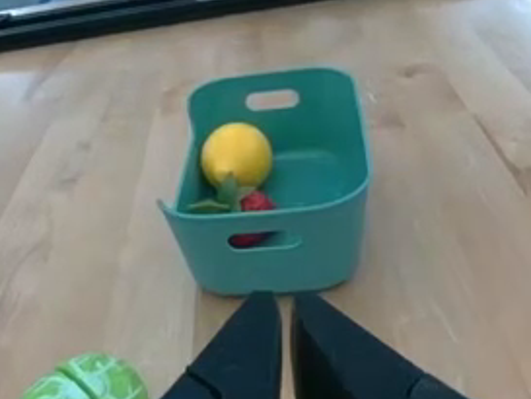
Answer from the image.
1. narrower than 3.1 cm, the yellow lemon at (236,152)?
No.
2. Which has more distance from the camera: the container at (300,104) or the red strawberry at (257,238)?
container
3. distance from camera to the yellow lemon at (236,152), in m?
0.375
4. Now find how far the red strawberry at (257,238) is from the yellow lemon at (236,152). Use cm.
8.9
